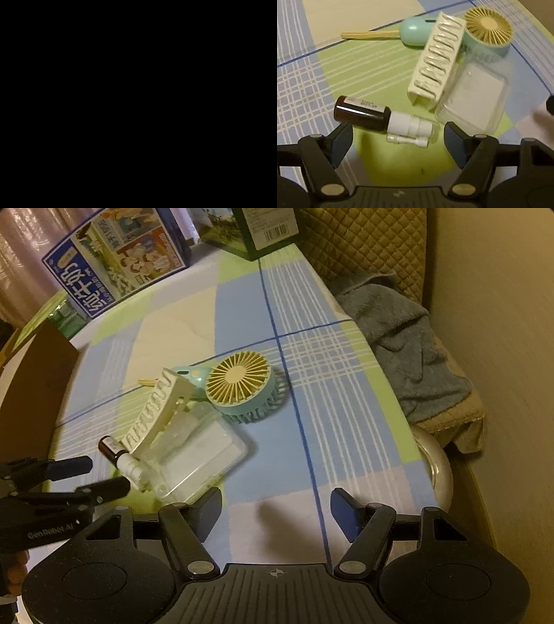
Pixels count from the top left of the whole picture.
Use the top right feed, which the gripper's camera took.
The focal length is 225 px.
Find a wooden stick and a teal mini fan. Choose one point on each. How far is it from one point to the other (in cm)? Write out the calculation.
Wooden stick: pixel (380, 33), depth ≈ 24.2 cm
Teal mini fan: pixel (488, 30), depth ≈ 22.2 cm
Offset in the image plane ≈ 11.4 cm
Depth offset = 24.2 − 22.2 = 2.0 cm
Straight-line distance = √(offset in the image plane² + depth offset²) = √(11.4² + 2.0²) = 11.6 cm
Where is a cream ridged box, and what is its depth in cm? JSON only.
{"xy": [435, 60], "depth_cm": 18.4}
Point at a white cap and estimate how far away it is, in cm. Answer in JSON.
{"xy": [405, 125], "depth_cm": 17.7}
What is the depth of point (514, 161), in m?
0.085
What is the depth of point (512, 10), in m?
0.297
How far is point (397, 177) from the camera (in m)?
0.169
